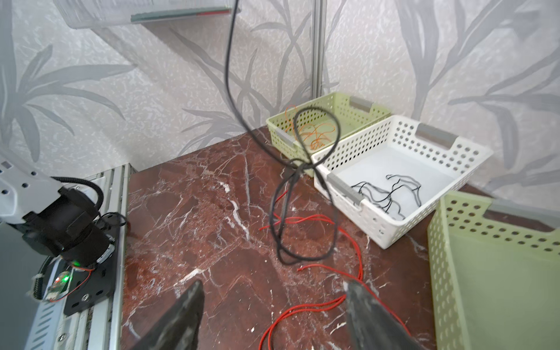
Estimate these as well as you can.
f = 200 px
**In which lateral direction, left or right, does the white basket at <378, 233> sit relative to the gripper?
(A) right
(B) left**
A

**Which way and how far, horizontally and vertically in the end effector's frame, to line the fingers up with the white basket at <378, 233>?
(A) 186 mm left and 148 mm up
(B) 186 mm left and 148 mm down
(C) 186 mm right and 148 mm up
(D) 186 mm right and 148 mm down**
D

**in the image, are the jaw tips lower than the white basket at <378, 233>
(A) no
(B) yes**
B

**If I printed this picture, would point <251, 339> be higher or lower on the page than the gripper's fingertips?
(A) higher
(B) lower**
B

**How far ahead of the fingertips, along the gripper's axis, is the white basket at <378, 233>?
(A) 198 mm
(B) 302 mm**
A

